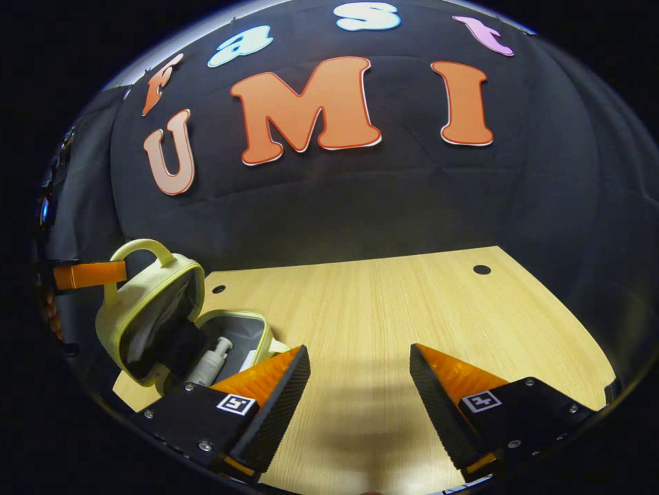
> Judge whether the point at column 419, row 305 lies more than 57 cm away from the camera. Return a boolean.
false
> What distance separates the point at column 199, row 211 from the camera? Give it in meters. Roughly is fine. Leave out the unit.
0.63
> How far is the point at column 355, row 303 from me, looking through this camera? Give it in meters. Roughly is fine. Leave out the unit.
0.50
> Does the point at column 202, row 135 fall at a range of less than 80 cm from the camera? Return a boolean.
true
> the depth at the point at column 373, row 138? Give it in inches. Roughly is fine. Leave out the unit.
18
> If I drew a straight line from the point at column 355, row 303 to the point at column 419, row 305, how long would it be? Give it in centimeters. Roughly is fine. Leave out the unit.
15
